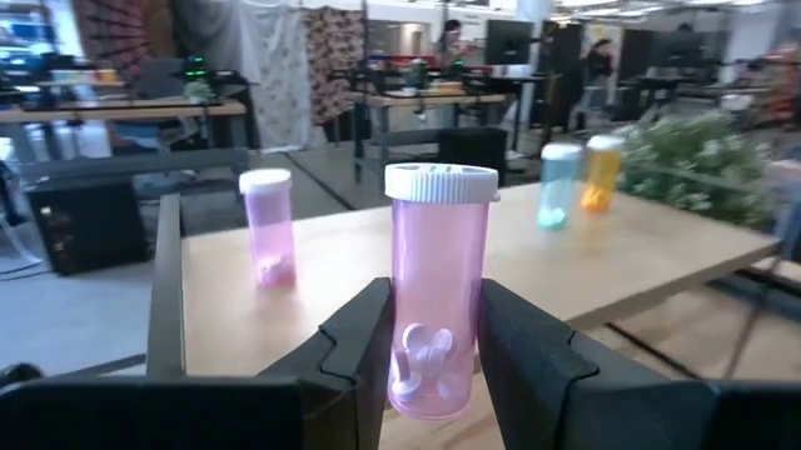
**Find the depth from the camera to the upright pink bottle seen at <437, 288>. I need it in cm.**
10

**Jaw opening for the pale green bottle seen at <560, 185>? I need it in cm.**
2

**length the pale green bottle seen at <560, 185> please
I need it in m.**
0.07

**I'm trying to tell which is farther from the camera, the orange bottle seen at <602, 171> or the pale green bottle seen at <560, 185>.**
orange bottle

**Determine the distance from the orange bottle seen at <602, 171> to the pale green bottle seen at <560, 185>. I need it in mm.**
78

